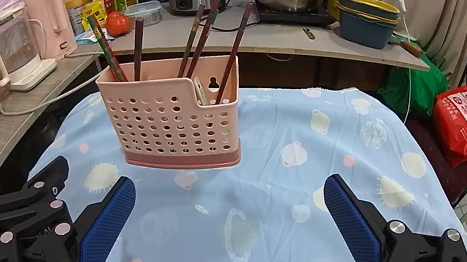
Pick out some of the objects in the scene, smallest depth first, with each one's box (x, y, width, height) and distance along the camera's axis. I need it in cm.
wooden chopstick: [134, 17, 10, 64], 19.6 cm
pink plastic utensil basket: [96, 56, 144, 113], 29.1 cm
blue plastic basin: [339, 10, 56, 39], 60.2 cm
red tomato: [106, 11, 26, 26], 72.1 cm
clear plastic container: [123, 1, 39, 28], 77.5 cm

